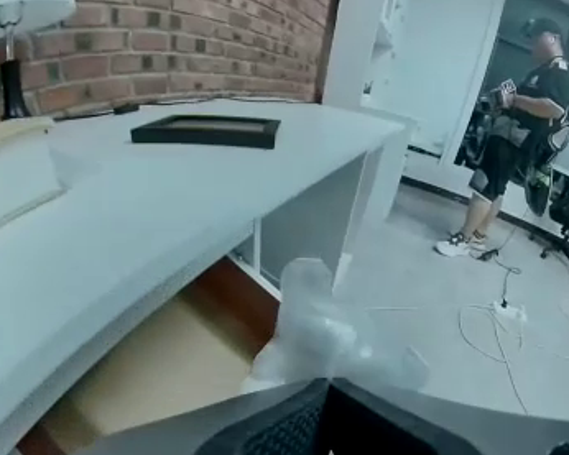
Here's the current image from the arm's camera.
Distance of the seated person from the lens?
No seated person in view, so I can't say.
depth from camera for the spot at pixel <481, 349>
0.797 metres
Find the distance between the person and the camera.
1.016 metres
